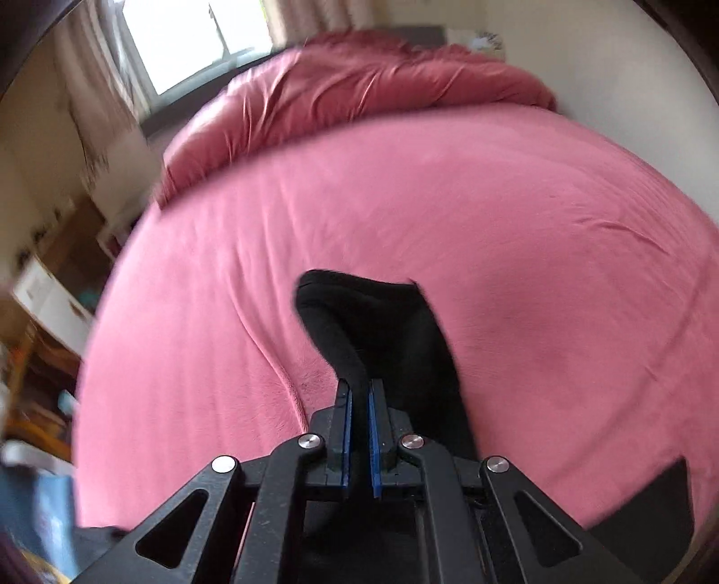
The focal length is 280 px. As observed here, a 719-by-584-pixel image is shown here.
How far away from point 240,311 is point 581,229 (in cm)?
46.5

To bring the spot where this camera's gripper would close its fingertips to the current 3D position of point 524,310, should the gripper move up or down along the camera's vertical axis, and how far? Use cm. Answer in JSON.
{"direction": "up", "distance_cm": 3.8}

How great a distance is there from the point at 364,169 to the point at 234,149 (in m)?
0.487

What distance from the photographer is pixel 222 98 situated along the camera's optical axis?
25.57 inches

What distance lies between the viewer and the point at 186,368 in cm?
28.7

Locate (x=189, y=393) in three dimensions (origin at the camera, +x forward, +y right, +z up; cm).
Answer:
(26.4, -18.8, -9.3)

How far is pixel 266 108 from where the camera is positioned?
629 millimetres

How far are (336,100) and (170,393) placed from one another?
2.757 feet

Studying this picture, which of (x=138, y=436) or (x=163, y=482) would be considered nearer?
(x=163, y=482)

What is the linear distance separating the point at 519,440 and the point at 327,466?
176 millimetres

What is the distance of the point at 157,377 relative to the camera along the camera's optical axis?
0.290m

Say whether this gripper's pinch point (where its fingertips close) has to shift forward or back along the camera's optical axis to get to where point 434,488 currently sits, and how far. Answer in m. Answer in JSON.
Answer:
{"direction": "back", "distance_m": 0.074}

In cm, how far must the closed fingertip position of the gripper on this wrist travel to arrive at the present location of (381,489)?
6.8

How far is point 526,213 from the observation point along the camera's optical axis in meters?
0.305

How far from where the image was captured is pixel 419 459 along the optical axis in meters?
0.068

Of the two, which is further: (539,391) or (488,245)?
(488,245)

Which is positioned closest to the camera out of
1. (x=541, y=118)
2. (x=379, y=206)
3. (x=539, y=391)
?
(x=539, y=391)

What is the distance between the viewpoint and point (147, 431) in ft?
0.799

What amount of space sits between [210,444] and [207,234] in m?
0.403

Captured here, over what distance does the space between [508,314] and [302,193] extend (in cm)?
39.5

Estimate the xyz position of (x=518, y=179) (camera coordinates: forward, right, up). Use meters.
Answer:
(0.356, 0.269, 0.217)

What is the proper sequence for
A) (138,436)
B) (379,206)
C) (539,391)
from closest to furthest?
(539,391)
(138,436)
(379,206)

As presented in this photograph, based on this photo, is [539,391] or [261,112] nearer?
[539,391]

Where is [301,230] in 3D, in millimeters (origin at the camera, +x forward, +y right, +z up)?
(387, -79, 119)

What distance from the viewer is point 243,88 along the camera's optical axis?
629 millimetres

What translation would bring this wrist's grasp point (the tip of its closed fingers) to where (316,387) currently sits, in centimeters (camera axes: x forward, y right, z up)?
(10.9, -3.6, -3.1)

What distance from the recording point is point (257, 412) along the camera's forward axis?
236mm
